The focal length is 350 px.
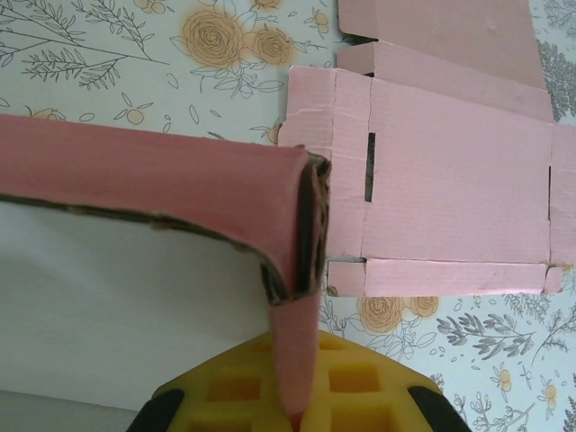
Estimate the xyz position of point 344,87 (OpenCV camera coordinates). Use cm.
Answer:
(3.7, -8.9, 24.3)

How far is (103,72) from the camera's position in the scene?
8.16 inches

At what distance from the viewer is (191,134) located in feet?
0.727

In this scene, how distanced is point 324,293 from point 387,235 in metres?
0.064

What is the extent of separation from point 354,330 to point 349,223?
0.245 feet

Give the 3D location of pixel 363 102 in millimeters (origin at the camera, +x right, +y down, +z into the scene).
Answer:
(52, -81, 249)

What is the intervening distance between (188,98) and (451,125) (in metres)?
0.201

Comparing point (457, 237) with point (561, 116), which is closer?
point (457, 237)

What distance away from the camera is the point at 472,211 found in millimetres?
285

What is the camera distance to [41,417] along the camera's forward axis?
17.5cm

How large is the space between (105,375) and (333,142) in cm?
19.0

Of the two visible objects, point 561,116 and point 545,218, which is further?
point 561,116

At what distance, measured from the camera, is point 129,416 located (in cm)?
18.6

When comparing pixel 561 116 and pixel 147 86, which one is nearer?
pixel 147 86

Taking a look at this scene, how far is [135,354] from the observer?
6.81 inches

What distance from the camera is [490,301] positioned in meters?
0.296

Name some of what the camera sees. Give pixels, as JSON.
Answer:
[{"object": "long pink wall", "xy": [154, 180]}]

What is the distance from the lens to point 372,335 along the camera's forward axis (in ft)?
0.818
